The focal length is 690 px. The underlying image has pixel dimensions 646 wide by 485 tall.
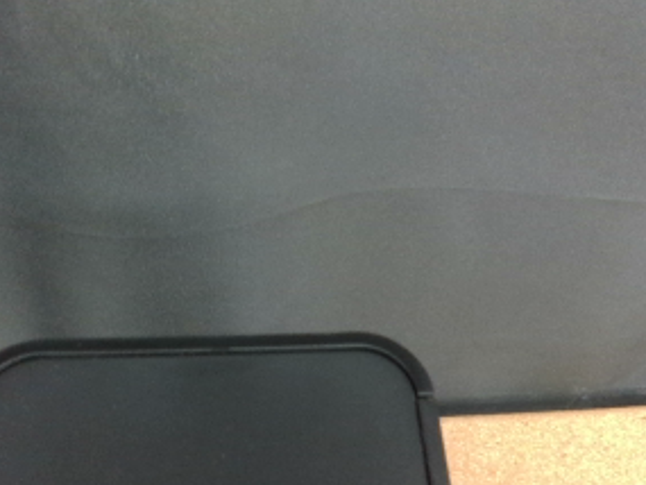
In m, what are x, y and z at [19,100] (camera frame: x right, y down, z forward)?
(-0.123, -0.057, 0.286)

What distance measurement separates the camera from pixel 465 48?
1.012ft

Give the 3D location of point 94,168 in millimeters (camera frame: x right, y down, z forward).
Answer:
(-101, -32, 310)

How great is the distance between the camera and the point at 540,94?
13.03 inches

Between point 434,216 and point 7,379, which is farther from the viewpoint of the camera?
point 434,216

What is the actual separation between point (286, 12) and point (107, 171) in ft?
0.350

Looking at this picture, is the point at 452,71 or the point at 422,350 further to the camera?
the point at 422,350

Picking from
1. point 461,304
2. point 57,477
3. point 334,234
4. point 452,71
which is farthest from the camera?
point 461,304

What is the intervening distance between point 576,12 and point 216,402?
234 mm

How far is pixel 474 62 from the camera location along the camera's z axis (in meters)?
0.314

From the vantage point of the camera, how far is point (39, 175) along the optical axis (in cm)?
31.5

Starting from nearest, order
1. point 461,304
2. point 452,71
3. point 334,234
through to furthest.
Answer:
point 452,71, point 334,234, point 461,304

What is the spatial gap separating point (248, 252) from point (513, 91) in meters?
0.154

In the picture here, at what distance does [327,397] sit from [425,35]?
0.600 ft

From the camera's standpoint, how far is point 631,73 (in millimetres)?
327

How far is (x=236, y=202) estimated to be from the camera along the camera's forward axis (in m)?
0.338

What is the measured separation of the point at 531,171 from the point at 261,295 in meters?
0.162

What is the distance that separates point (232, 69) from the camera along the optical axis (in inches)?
11.20

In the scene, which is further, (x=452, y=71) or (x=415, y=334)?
(x=415, y=334)

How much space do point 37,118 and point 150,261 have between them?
0.093 m

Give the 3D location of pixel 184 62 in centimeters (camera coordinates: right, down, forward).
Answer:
(-5.4, -7.1, 27.7)

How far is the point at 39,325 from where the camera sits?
0.390 metres

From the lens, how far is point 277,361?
18.2 centimetres
